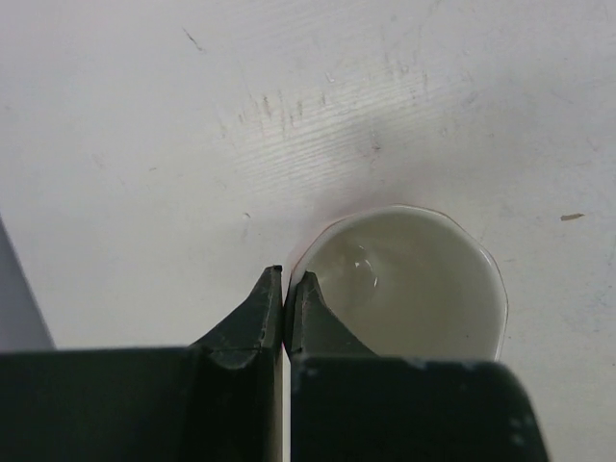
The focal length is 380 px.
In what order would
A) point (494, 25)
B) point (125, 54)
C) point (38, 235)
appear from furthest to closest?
point (38, 235), point (125, 54), point (494, 25)

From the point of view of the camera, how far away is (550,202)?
224 millimetres

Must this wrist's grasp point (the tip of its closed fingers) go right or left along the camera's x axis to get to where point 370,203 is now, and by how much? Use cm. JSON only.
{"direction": "right", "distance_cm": 4.6}

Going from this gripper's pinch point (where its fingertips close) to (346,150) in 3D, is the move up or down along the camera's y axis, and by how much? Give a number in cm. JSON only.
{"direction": "up", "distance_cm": 7.0}

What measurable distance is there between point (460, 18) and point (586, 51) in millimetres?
70

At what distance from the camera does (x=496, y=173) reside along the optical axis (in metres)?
0.226

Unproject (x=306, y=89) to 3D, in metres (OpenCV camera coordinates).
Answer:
(0.000, -0.090, 0.232)

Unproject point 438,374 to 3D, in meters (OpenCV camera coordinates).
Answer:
(0.011, 0.012, 0.032)

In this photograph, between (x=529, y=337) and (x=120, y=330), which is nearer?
(x=529, y=337)

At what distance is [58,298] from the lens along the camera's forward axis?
29.8 cm

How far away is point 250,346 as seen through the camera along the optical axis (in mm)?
77

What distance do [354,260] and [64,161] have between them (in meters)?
0.218

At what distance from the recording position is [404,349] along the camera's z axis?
0.198m

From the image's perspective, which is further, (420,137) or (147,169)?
(147,169)

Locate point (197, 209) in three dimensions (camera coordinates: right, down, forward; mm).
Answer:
(-75, -18, 261)

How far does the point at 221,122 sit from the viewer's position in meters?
0.245

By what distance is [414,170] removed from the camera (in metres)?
0.233

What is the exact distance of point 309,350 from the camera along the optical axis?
0.074 meters

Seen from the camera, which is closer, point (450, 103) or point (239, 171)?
point (450, 103)

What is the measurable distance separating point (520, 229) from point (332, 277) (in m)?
0.120

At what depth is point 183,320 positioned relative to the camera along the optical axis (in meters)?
0.284

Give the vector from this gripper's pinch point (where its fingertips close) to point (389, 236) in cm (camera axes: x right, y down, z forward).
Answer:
(5.2, -1.7, 6.5)

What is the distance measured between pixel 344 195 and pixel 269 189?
0.162 ft

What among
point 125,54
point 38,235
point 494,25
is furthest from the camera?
point 38,235

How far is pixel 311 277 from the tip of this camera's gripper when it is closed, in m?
0.017

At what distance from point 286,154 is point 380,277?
0.319 ft

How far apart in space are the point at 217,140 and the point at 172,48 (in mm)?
63
